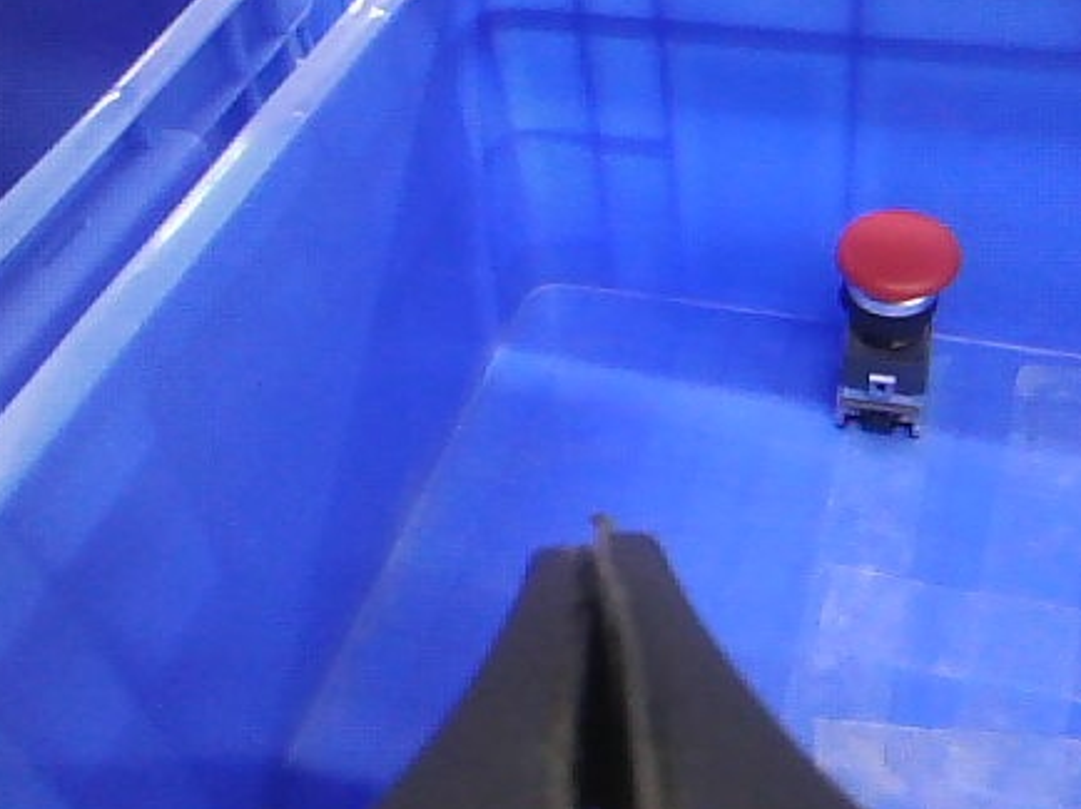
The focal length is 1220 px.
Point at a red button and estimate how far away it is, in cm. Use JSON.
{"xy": [897, 252], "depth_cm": 36.7}
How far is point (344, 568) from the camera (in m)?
0.367
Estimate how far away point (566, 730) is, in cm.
8.2
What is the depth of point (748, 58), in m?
0.380
